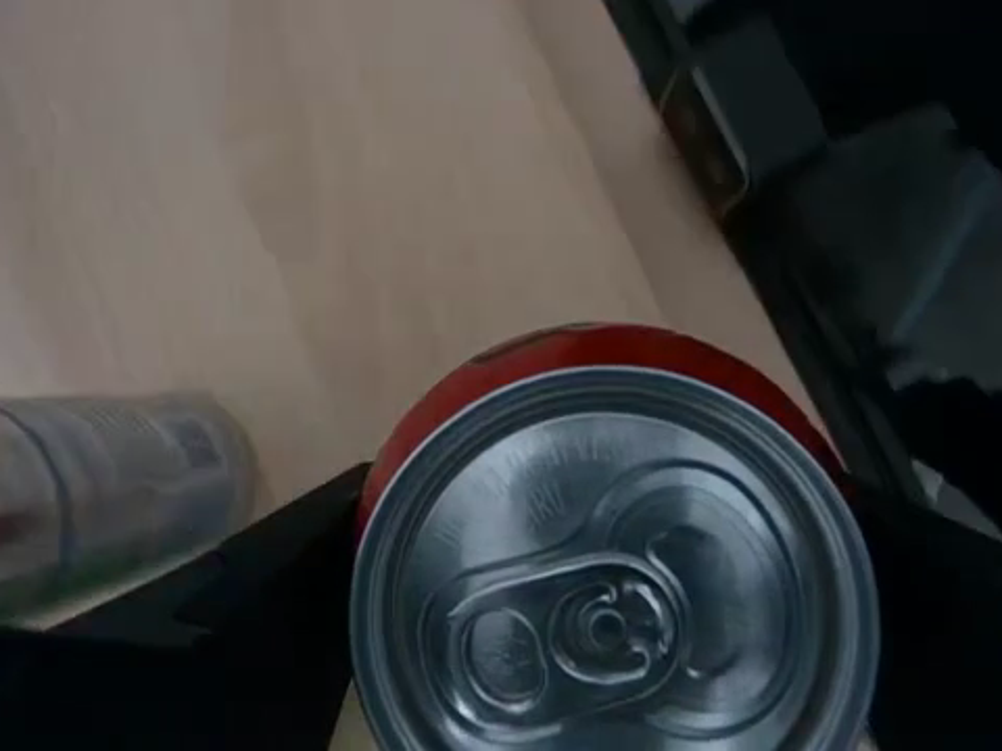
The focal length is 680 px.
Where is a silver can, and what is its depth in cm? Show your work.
Position in the image: (612, 601)
Opposite edges: (364, 537), (859, 537)
Apparent span = 859 - 364 = 495 px
Physical span ≈ 5.0 cm
Distance from the camera = focal length × physical span / apparent span = 680 × 5.0 / 495 = 6.9 cm
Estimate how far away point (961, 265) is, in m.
0.228
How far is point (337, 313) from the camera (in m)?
0.214
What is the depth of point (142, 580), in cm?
16.8
